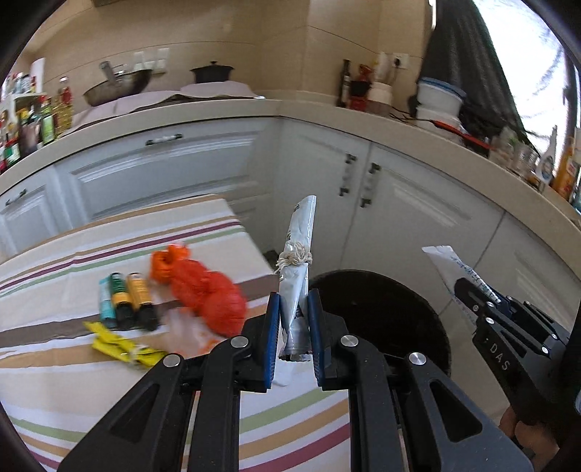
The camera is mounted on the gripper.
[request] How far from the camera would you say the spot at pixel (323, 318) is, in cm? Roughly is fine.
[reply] Roughly 9 cm from the viewpoint.
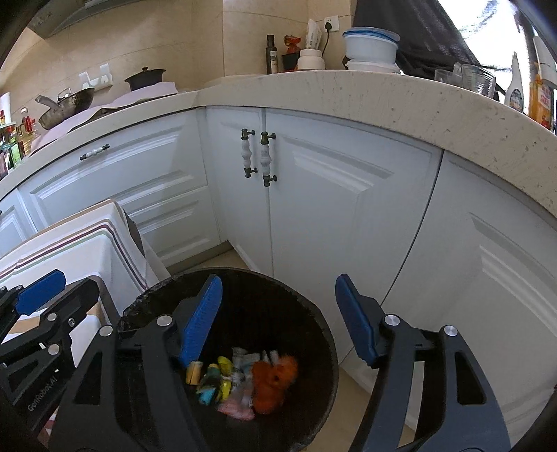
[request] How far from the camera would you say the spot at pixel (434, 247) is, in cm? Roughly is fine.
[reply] Roughly 21 cm from the viewpoint.
